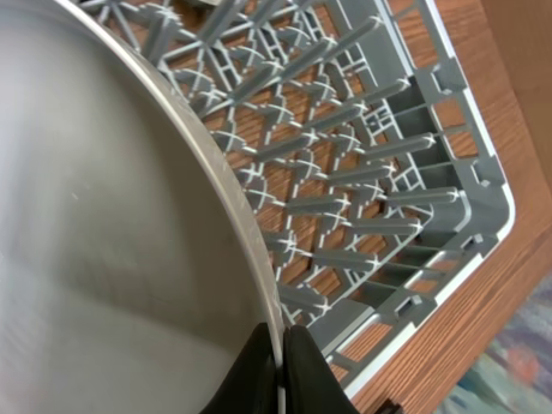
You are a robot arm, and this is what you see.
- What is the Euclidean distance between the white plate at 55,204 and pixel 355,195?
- 12.2 inches
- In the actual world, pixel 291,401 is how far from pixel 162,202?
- 2.2 inches
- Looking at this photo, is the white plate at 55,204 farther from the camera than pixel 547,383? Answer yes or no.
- no
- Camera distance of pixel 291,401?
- 2.4 inches
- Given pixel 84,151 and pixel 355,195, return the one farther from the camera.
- pixel 355,195
